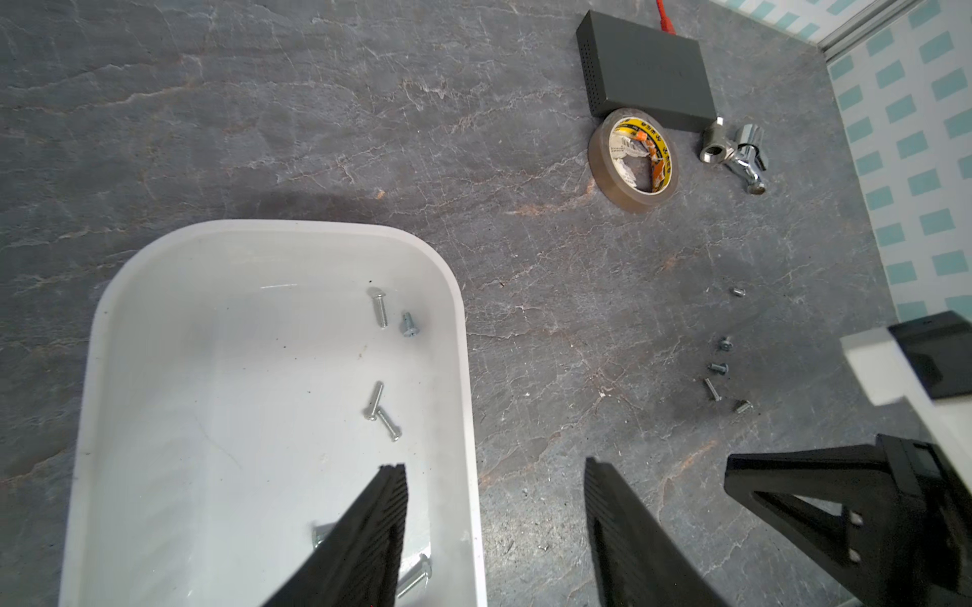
jaw tip to the screw seen at (x=379, y=412) distance (m): 0.153
the black box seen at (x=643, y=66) side relative to gripper (left/right): right
claw tip to the brown tape roll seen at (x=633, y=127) distance (m): 0.368
forward distance from fingertips along the gripper's axis to the black box (m): 0.361
